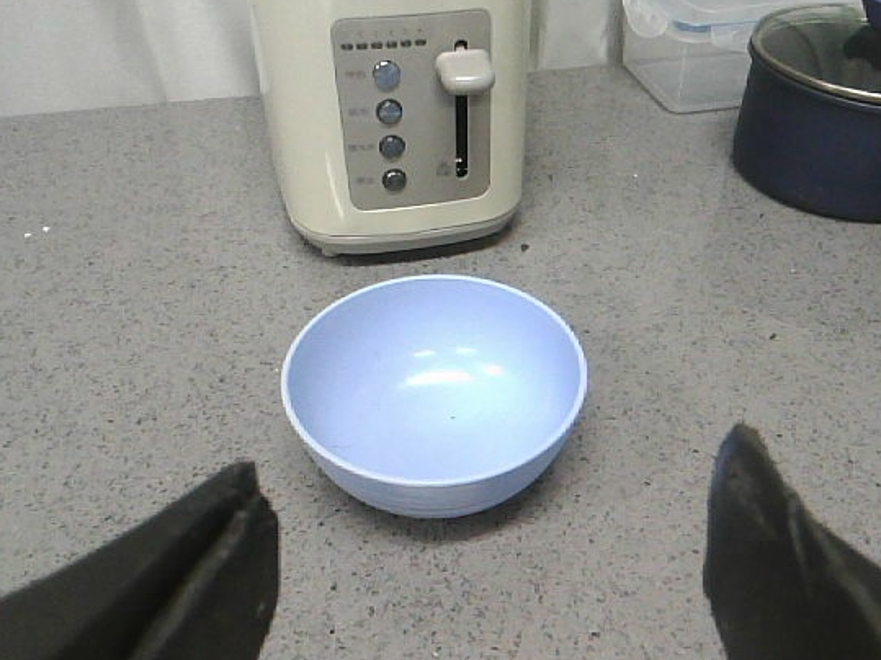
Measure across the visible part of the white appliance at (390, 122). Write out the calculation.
True size ≈ 14.5 cm
Edges: (268, 122), (523, 122)
Apparent size = 523 - 268 = 255 px
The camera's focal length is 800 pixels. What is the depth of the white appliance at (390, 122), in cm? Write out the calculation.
Distance from the camera = focal length · true size / apparent size = 800 · 14.5 / 255 = 45.5 cm
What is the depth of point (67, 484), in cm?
37.2
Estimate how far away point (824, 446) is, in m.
0.398
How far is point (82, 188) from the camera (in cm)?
56.0
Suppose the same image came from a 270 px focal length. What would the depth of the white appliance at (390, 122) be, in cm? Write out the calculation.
Distance from the camera = focal length · true size / apparent size = 270 · 14.5 / 255 = 15.4 cm
